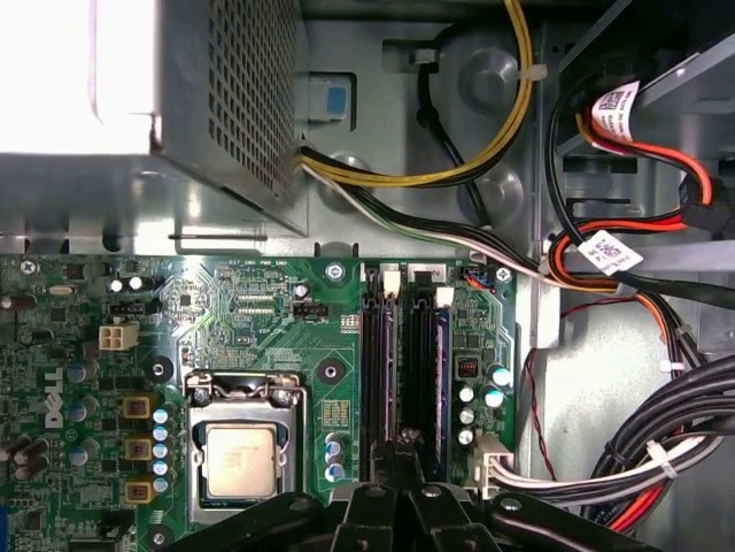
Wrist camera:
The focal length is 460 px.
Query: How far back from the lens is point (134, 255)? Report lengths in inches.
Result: The camera is 7.7 in from point (134, 255).
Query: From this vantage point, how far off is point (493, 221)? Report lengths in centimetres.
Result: Maybe 20.5 cm.
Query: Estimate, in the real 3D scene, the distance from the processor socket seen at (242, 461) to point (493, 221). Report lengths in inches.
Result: They're about 6.0 in apart.
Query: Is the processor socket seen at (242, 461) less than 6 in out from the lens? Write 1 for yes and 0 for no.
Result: 0
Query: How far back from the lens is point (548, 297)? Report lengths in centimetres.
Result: 20.3 cm.
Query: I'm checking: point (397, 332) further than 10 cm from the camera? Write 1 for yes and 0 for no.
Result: 1
